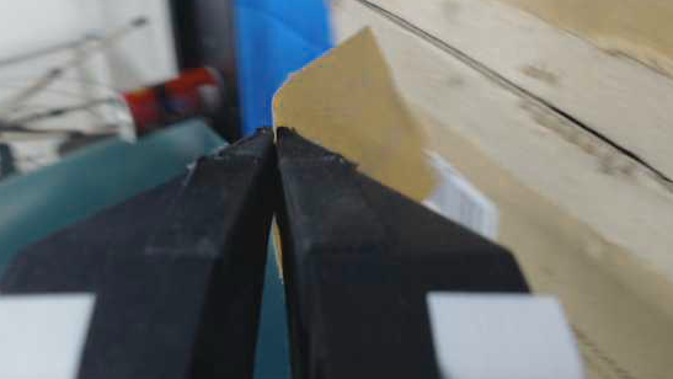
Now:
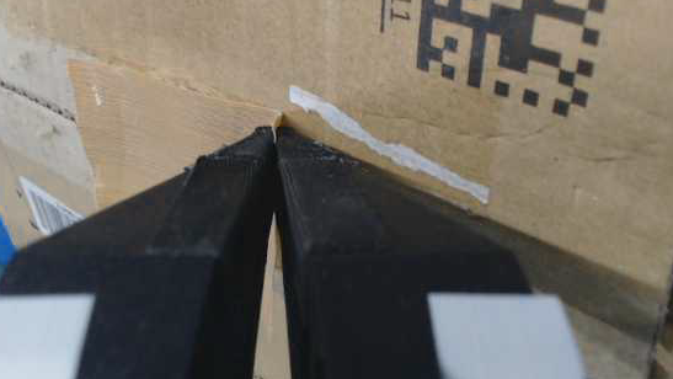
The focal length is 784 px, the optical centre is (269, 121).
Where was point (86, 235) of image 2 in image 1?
on the gripper
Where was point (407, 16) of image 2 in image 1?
out of view
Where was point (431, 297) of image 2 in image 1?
on the gripper
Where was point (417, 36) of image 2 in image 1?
out of view
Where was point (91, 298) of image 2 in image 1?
on the gripper
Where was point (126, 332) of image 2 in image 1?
on the gripper
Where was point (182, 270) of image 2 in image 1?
on the gripper
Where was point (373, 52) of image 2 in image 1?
out of view
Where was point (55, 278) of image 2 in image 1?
on the gripper
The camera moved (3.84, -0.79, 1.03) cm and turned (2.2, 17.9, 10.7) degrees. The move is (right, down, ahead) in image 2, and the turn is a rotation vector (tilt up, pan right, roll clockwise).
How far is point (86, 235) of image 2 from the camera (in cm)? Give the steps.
Match in image 1: it moves with the camera, so can't triangulate
Depth by eye ~ 8.3 cm
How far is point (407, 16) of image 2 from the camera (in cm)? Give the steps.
Match in image 1: out of view, so can't triangulate
Depth by eye ~ 11.9 cm
